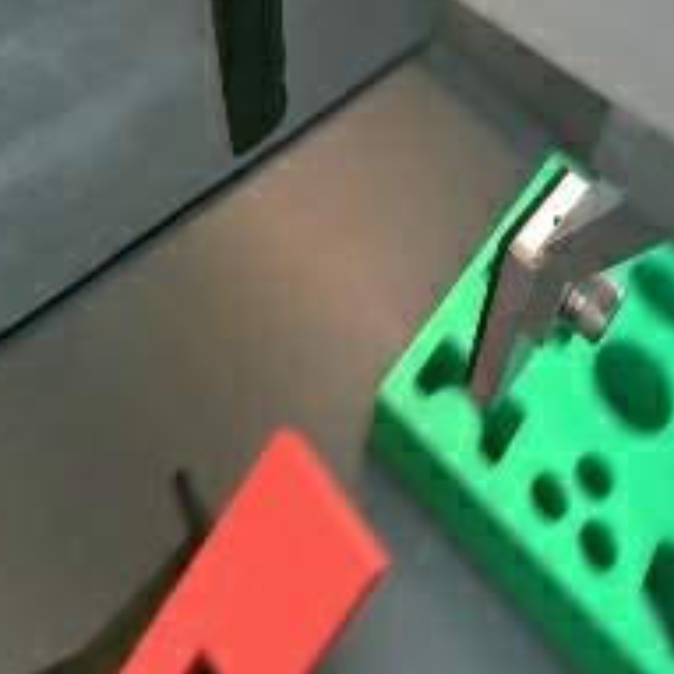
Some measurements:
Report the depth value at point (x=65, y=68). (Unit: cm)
38.3 cm
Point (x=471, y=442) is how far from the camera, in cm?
32.1 cm
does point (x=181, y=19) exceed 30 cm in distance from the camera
Yes
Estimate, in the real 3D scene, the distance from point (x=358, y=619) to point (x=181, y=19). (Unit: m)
0.353 m
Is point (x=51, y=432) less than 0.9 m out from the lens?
Yes
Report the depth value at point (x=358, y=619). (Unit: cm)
32.1 cm
